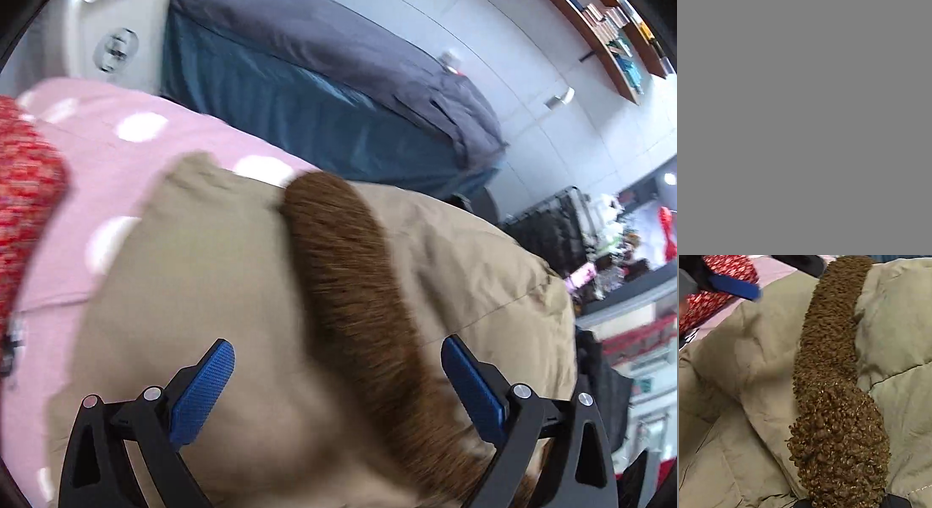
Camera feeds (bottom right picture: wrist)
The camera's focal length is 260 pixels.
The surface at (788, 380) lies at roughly 23.5 centimetres from the camera.
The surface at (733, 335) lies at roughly 29.3 centimetres from the camera.
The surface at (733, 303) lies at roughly 56.9 centimetres from the camera.
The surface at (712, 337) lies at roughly 31.3 centimetres from the camera.
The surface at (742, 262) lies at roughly 56.0 centimetres from the camera.
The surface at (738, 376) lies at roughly 26.0 centimetres from the camera.
